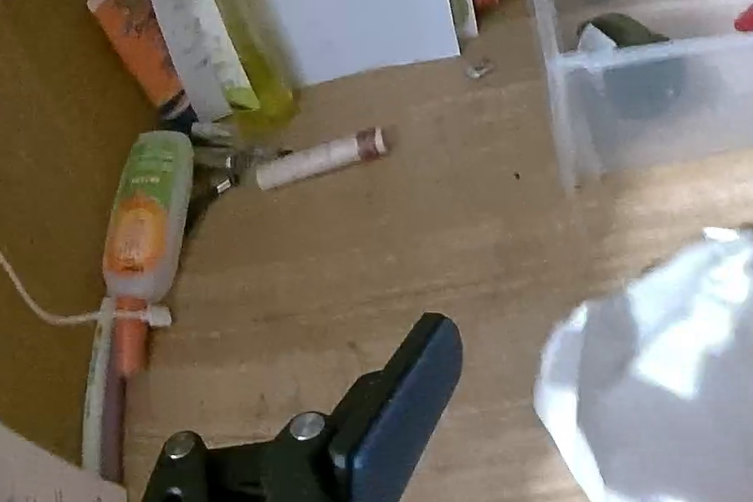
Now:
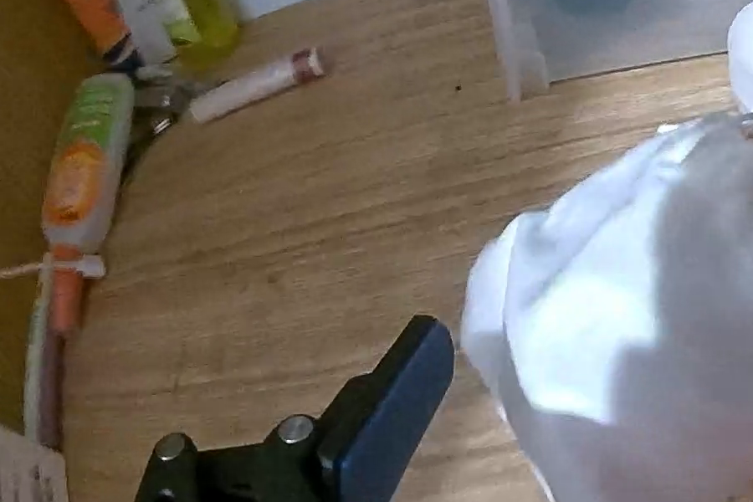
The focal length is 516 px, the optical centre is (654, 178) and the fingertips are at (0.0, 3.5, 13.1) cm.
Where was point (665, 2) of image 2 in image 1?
[704, 101]
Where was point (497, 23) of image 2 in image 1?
[556, 123]
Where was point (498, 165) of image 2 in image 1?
[558, 251]
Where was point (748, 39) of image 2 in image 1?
out of view
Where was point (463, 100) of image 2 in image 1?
[522, 188]
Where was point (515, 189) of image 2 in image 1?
[575, 274]
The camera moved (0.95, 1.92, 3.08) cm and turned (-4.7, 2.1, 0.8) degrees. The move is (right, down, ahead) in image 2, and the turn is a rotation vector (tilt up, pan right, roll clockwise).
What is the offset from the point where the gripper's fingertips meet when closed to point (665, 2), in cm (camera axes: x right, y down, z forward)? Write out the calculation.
Same point in image 1: (704, 101)
Lens distortion: too large to triangulate
Depth ≈ 19.8 cm
Right of the camera ≈ 0.4 cm
Down from the camera ≈ -7.0 cm
From the fingertips = (right, down, depth) - fingertips = (0.4, -7.0, 19.8) - (0.0, 3.5, 13.1) = (0.4, -10.5, 6.7) cm
Is that point where the fingertips would close? no
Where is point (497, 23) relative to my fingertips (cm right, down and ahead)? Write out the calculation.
Same point in image 1: (556, 123)
Lens distortion: too large to triangulate
Depth ≈ 17.5 cm
Right of the camera ≈ -5.7 cm
Down from the camera ≈ -5.6 cm
From the fingertips = (right, down, depth) - fingertips = (-5.7, -5.6, 17.5) - (0.0, 3.5, 13.1) = (-5.7, -9.1, 4.4) cm
Is that point where the fingertips would close? no
